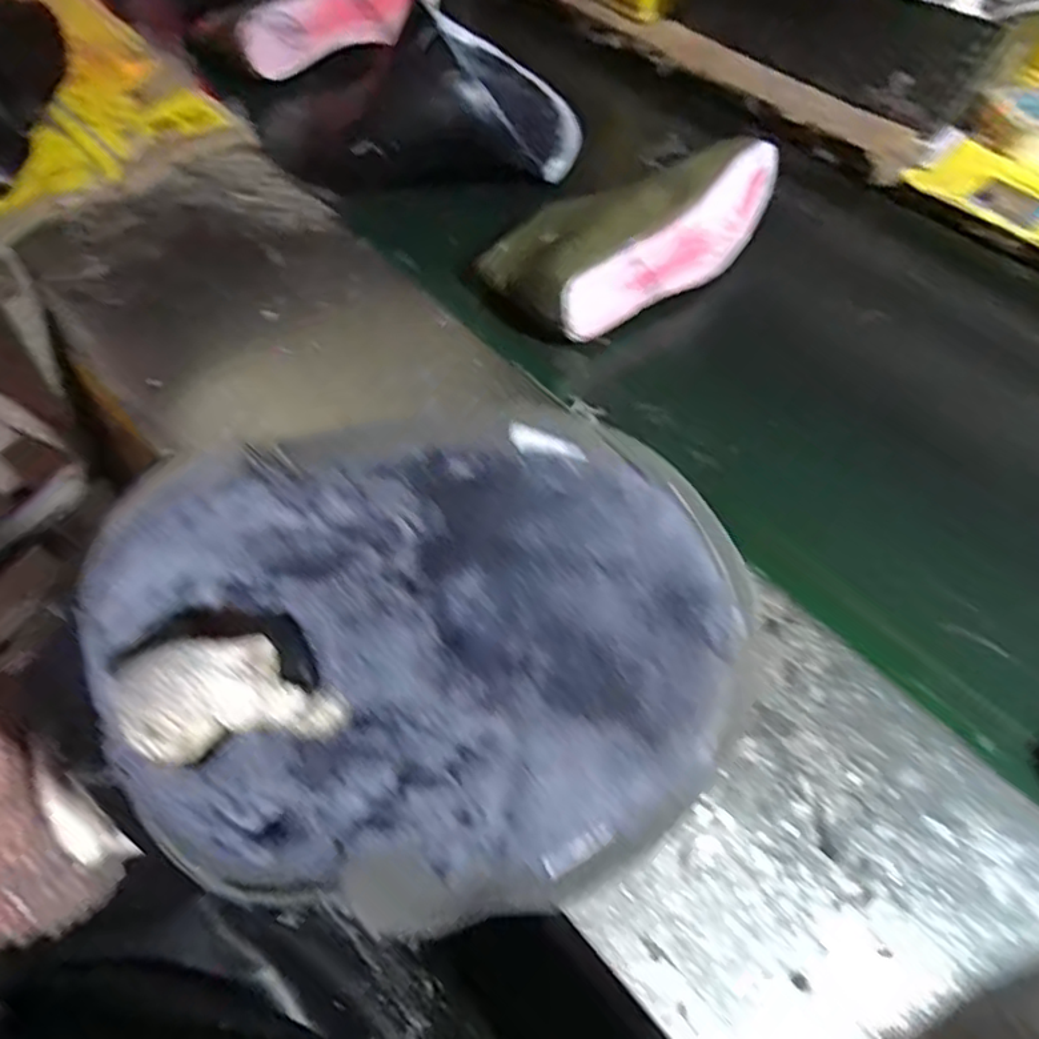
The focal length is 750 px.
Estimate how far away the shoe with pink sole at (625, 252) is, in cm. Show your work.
Endpoints: (492, 293), (778, 148)
True size ≈ 25.9 cm
Size in the image = √((778 - 492)² + (293 - 148)²) = 321 px
Distance from the camera = focal length · true size / size in the image = 750 · 25.9 / 321 = 60.5 cm
